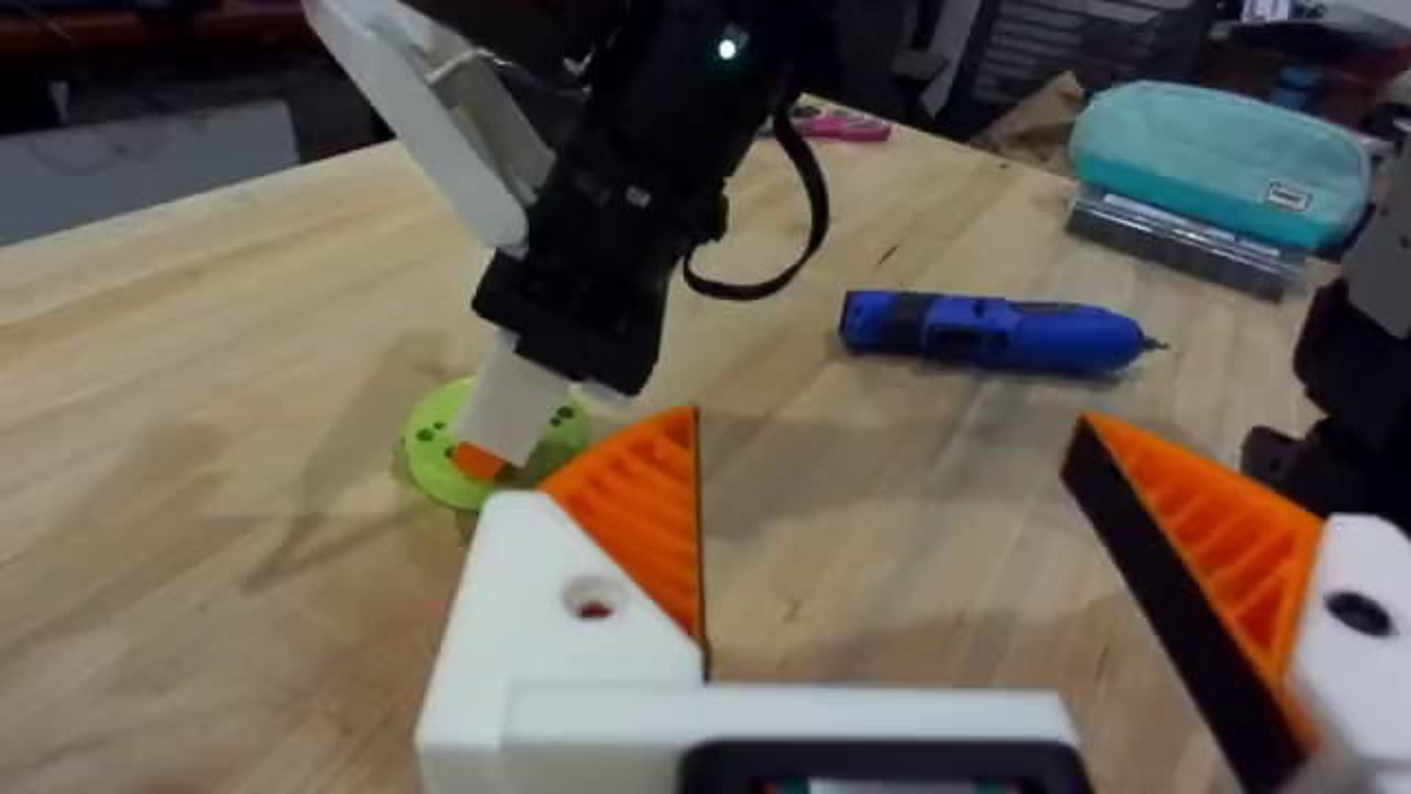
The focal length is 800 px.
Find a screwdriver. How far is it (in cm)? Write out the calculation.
Location: (986, 327)
Opposite edges: (997, 370), (1003, 298)
Size in pixels = √((1003 - 997)² + (370 - 298)²) = 72 px
Real size ≈ 4.8 cm
Distance = focal length · real size / size in pixels = 800 · 4.8 / 72 = 53.3 cm
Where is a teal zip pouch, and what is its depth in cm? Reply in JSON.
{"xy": [1218, 153], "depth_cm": 70.2}
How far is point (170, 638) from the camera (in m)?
0.307
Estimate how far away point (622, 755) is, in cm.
8.7
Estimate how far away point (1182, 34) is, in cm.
141.5
